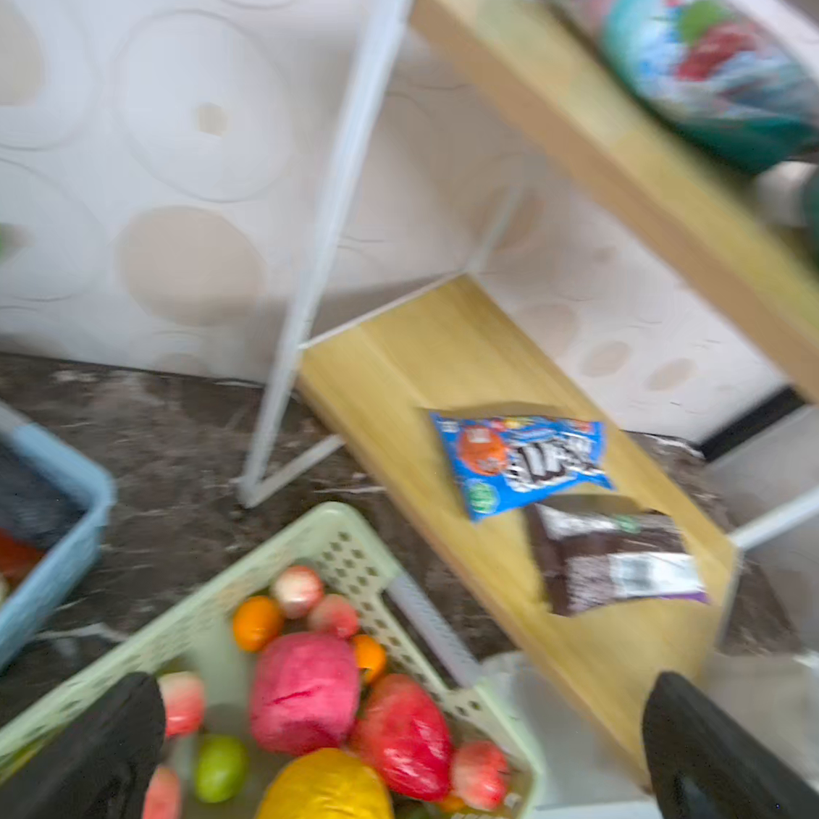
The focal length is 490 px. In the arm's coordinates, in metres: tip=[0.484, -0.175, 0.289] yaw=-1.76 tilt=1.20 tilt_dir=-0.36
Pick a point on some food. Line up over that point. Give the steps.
Food: at (303, 702)
Where the gripper would land: (212, 810)
Gap right in the picture ≈ 0.032 m
Gap up in the picture ≈ 0.043 m
Picture right, in the arm's axes = (cos(yaw), sin(yaw)) = (cos(-1.76), sin(-1.76)) = (-0.188, -0.982)
Picture up, in the arm's axes = (-sin(yaw), cos(yaw)) = (0.982, -0.188)
Move = gap right × picture right + gap up × picture up = 0.032 × (-0.188, -0.982) + 0.043 × (0.982, -0.188) = (0.036, -0.040) m
Target = tip + move = (0.484, -0.175) + (0.036, -0.040) = (0.520, -0.215) m
Distance to move = √(0.036² + (-0.040)²) = 0.054 m
Lined up before the move (within 0.02 m)? 0.054 ≥ 0.02, so no
